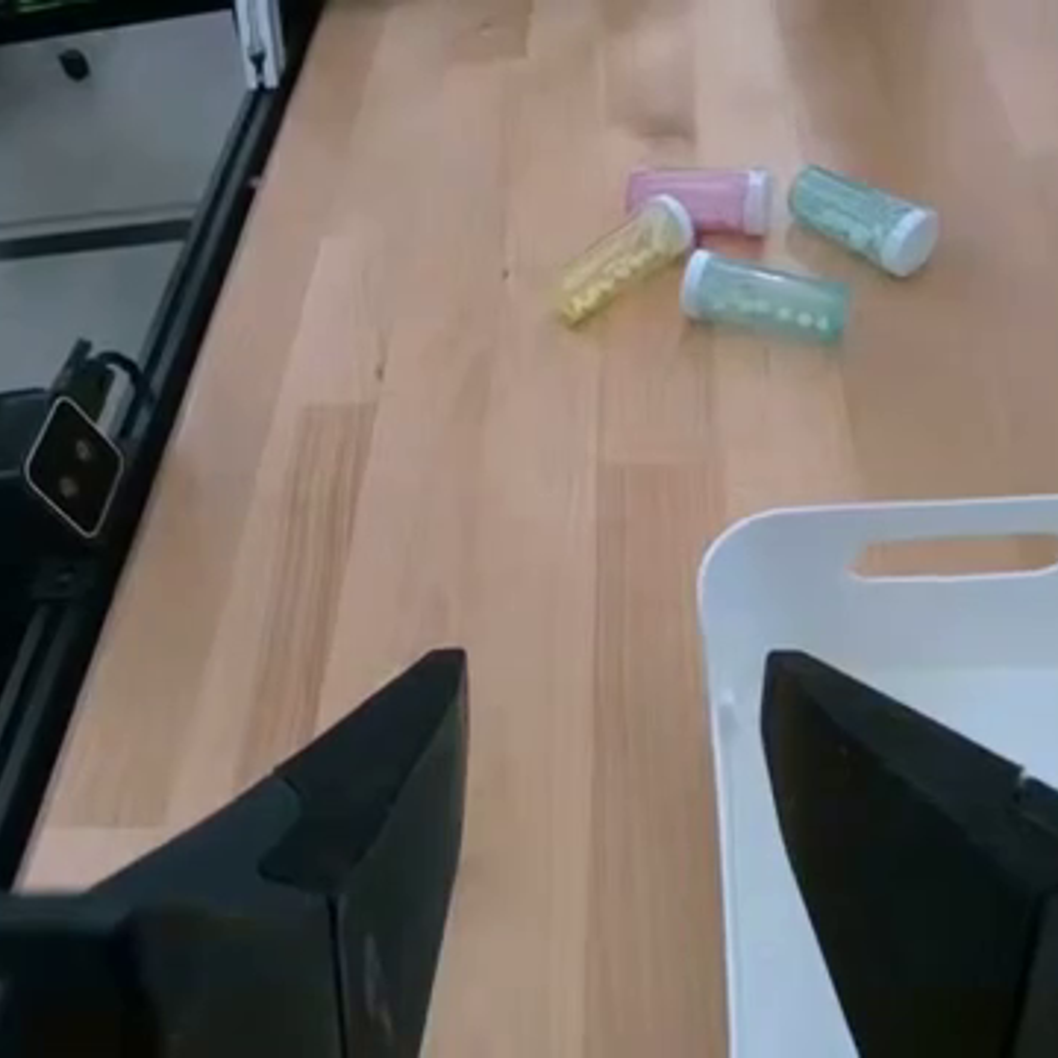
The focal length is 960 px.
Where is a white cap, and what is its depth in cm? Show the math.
Pixel: (906, 248)
Edges: (886, 268), (935, 219)
Apparent size = √((935 − 886)² + (268 − 219)²) = 69 px
Real size ≈ 2.7 cm
Distance = focal length × real size ÷ apparent size = 960 × 2.7 ÷ 69 = 37.6 cm
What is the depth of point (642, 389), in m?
0.387
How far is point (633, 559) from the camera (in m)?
0.341
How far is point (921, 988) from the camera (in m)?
0.073
